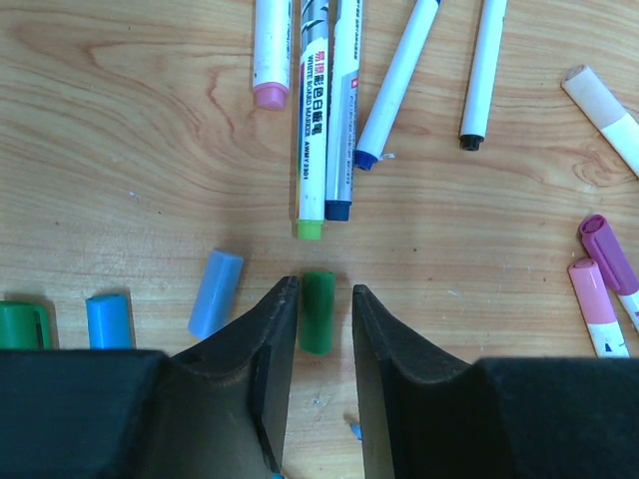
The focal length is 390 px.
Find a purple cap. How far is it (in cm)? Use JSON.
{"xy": [600, 241], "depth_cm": 18.0}
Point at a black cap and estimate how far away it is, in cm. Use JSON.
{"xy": [469, 142], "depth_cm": 16.2}
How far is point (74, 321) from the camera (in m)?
0.133
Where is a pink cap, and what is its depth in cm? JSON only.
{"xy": [595, 304], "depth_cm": 18.3}
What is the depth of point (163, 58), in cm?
13.6
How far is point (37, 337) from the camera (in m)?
0.125
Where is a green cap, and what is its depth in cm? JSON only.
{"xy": [318, 283], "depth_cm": 14.9}
